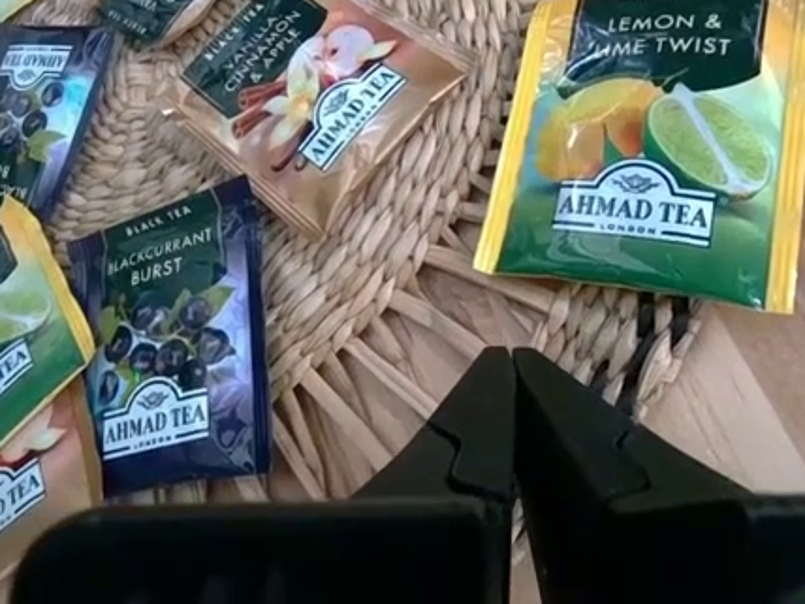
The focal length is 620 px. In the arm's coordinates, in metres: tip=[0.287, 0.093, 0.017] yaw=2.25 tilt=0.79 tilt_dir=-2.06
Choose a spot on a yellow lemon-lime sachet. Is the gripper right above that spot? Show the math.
Yellow lemon-lime sachet: pixel (657, 134)
Where the gripper would land: (543, 389)
Error right in the image ≈ 0.029 m
Error up in the image ≈ 0.051 m
Image right, in the arm's axes = (cos(yaw), sin(yaw)) = (cos(2.25), sin(2.25)) = (-0.628, 0.778)
Image up, in the arm's axes = (-sin(yaw), cos(yaw)) = (-0.778, -0.628)
Move = error right * image right + error up * image up = 0.029 * (-0.628, 0.778) + 0.051 * (-0.778, -0.628) = (-0.058, -0.009) m
Goal = tip + move = (0.287, 0.093) + (-0.058, -0.009) = (0.229, 0.084) m
Length of the move = sqrt((-0.058)^2 + (-0.009)^2) = 0.059 m
Lined up (within 0.02 m)? 0.059 >= 0.02, so no
